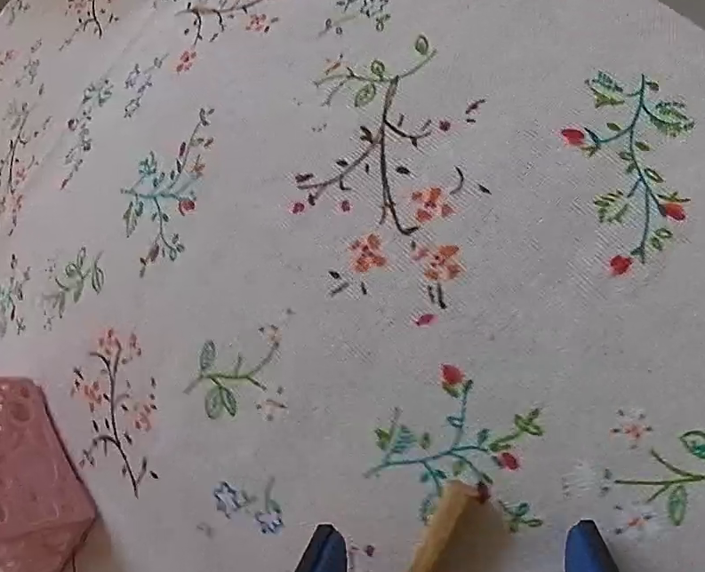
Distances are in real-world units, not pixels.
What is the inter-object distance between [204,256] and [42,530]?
0.353 ft

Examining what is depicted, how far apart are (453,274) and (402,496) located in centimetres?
5.5

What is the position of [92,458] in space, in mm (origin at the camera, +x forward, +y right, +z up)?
(179, -98, -57)

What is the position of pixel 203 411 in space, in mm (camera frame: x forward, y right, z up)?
(157, -45, -35)

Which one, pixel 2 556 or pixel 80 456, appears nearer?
pixel 2 556

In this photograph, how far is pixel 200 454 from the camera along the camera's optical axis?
15.5 cm

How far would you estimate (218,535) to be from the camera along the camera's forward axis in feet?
0.483

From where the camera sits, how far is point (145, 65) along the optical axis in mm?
209

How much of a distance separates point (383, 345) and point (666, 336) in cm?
6.7

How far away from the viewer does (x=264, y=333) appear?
0.152 meters

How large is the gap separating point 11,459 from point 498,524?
16.6 cm

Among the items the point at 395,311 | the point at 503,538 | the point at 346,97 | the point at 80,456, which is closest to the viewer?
the point at 503,538

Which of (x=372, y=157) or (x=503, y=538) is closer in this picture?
(x=503, y=538)

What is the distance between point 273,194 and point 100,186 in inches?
3.54

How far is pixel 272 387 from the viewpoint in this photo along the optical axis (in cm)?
14.7

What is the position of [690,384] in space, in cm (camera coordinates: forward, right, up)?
(10.2, 7.3, -1.9)

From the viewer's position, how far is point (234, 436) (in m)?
0.150

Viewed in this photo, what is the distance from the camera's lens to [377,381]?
0.134 metres

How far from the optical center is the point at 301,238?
152 millimetres

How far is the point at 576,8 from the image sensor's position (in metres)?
0.132

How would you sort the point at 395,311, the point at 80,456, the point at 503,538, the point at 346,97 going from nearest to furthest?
the point at 503,538 < the point at 395,311 < the point at 346,97 < the point at 80,456

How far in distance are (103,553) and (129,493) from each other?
0.103 feet

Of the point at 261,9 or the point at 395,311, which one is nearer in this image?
the point at 395,311
